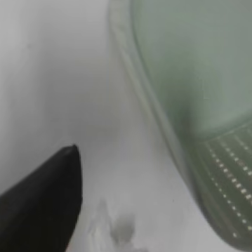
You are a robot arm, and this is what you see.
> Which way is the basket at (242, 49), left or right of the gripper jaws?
right
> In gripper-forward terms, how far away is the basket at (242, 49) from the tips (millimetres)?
134 millimetres
